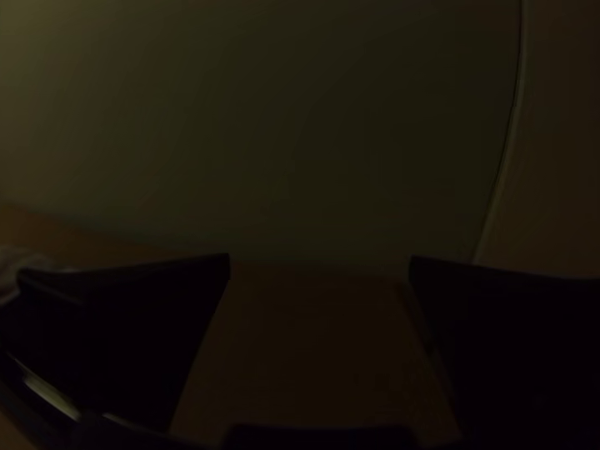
(1) From the camera, how far is the surface at (117, 196)?
Solution: 0.596 m
(2) Check: the surface at (439, 117) nearer than 0.9 m to camera?
Solution: Yes
(3) The surface at (475, 206) — depth?
Solution: 0.629 m
(4) what depth is the surface at (232, 138) at
Solution: 0.556 m
